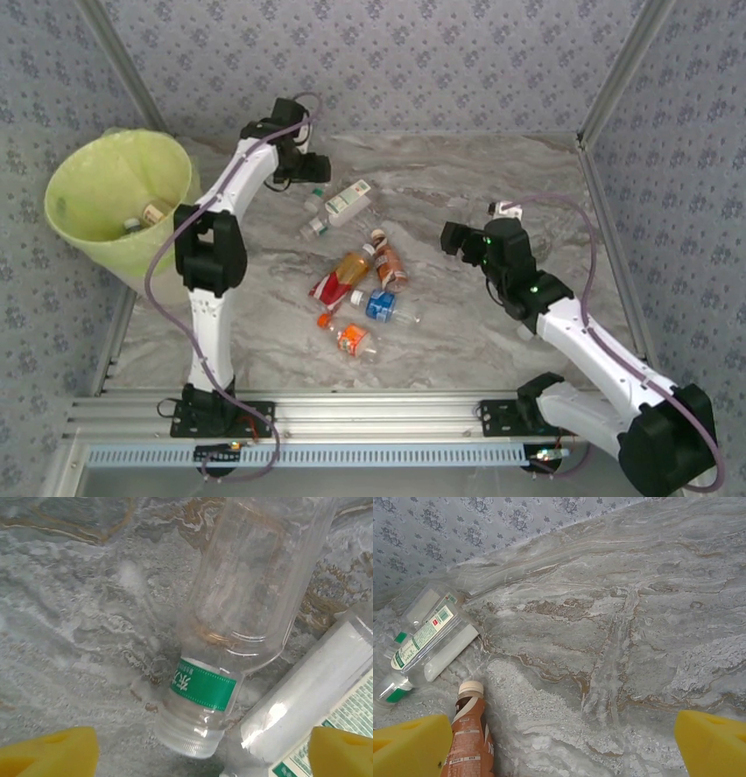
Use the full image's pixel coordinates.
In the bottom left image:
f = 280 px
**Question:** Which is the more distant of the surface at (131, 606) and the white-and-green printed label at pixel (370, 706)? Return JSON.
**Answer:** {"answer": "surface at (131, 606)"}

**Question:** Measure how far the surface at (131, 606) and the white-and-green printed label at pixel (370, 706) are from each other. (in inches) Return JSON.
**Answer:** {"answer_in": 6.0}

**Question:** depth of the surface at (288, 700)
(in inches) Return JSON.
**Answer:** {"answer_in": 7.9}

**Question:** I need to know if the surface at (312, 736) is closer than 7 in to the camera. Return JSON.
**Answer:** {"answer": true}

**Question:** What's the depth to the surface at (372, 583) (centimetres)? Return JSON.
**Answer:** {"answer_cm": 20.7}

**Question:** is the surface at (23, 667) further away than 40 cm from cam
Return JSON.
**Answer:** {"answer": false}

